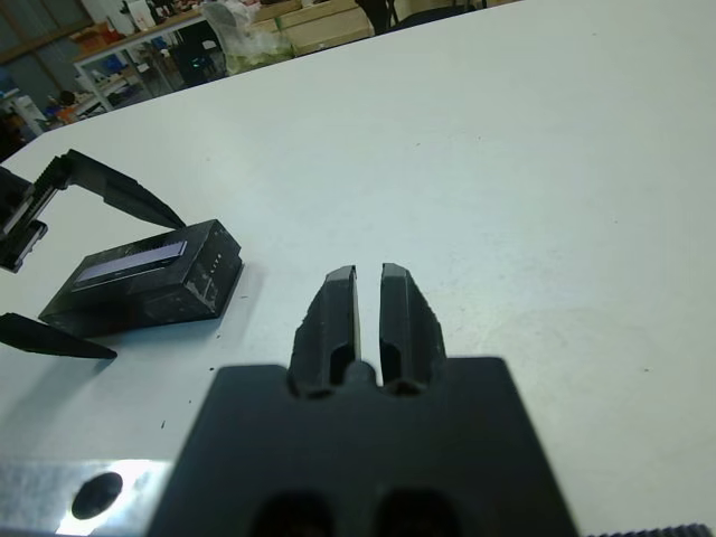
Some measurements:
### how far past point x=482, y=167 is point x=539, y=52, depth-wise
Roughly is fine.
12 cm

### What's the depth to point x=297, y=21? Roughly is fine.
224 cm

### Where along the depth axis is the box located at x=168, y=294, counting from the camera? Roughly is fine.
18 cm

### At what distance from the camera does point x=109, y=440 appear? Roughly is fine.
16 cm

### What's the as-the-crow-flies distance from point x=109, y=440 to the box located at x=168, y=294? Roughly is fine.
8 cm

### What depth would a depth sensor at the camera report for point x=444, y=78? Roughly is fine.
36 cm

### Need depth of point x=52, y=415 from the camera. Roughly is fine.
18 cm

